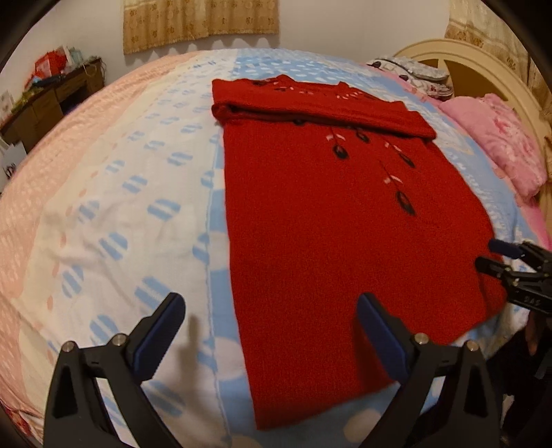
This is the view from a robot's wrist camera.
> Give the depth of the point at (x=166, y=194) relative to the camera. Answer in a sentence.
The point at (x=166, y=194) sits 165 mm from the camera.
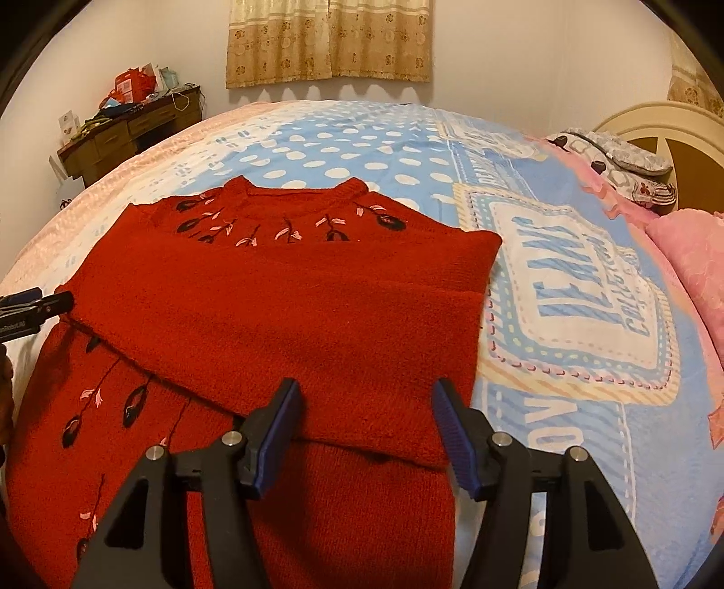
> Give the depth of the point at (x=271, y=152) relative to the camera. Answer in a sentence.
The point at (x=271, y=152) sits 390 mm from the camera.
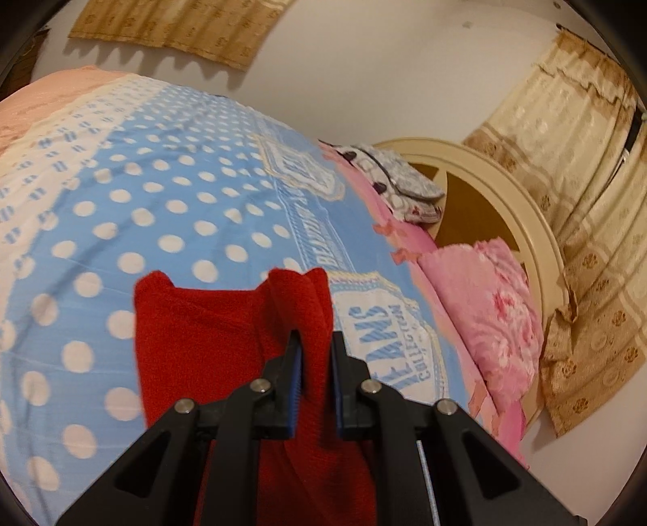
> Give the depth of the point at (x=496, y=167) relative to the camera. Answer in a sentence.
The point at (x=496, y=167) sits 873 mm from the camera.
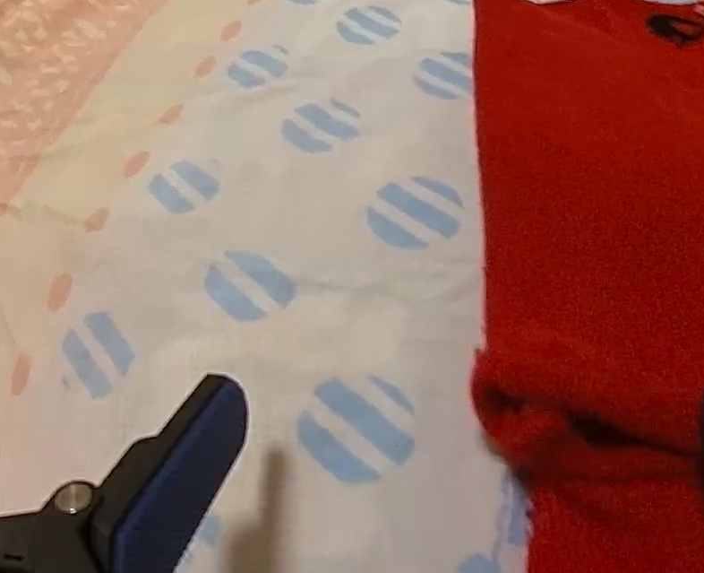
> Give the depth of the point at (x=489, y=442) relative to the camera. Answer in a sentence.
The point at (x=489, y=442) sits 126 mm from the camera.
